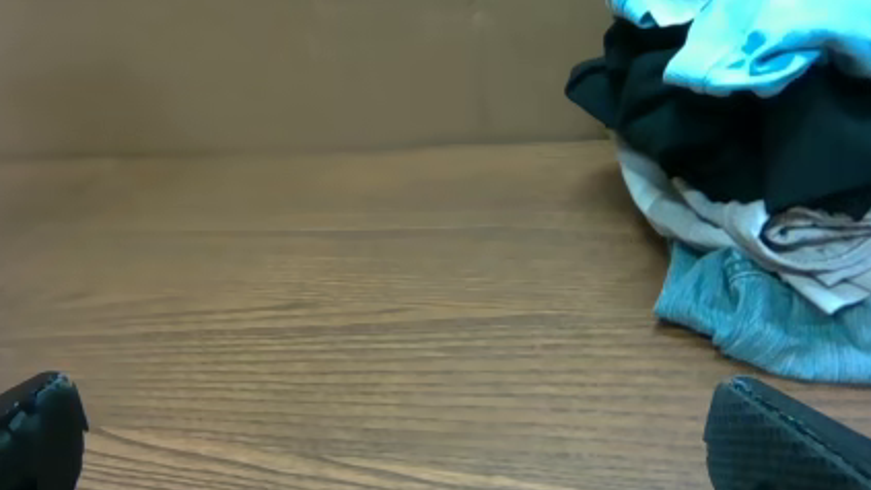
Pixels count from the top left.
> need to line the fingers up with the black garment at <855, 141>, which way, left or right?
right
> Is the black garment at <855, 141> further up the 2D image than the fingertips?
yes
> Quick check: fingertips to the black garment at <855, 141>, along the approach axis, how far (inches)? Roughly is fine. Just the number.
8
